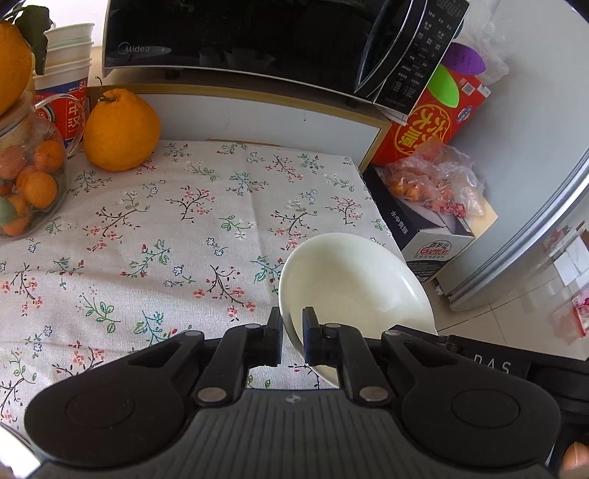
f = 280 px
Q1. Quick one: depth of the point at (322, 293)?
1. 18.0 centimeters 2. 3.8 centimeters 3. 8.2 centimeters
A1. 1.

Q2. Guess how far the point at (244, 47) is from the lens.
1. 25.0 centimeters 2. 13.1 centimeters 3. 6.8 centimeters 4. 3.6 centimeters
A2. 1.

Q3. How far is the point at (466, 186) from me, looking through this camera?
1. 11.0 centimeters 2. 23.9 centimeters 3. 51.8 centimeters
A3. 3.

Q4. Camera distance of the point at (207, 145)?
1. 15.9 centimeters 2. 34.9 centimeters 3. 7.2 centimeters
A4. 2.

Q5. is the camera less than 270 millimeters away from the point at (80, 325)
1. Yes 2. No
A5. 1.

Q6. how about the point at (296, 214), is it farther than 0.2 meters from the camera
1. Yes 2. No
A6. 1.

